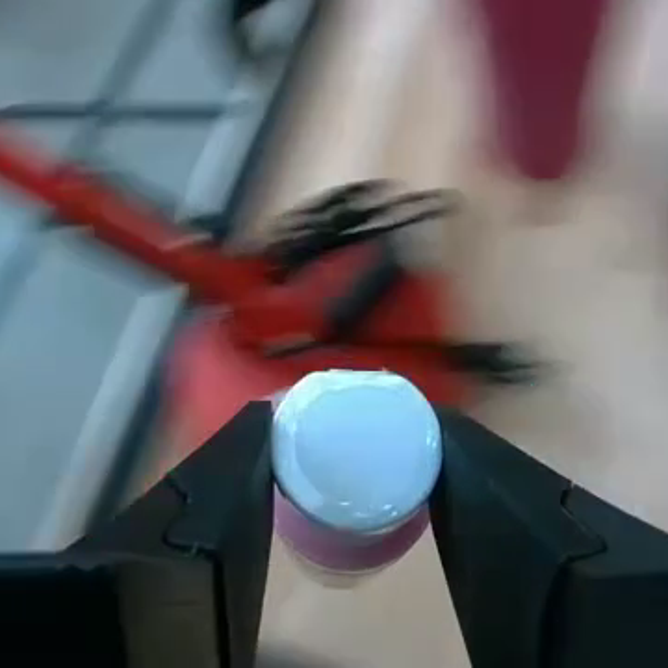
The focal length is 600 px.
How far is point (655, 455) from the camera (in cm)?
25.2
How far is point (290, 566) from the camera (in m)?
0.286
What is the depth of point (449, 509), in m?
0.090
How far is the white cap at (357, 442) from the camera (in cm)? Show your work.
Actual size ≈ 2.6 cm
Edge pixels: (357, 372), (357, 531)
Apparent size = 531 − 372 = 159 px
Distance = focal length × actual size ÷ apparent size = 600 × 2.6 ÷ 159 = 9.8 cm
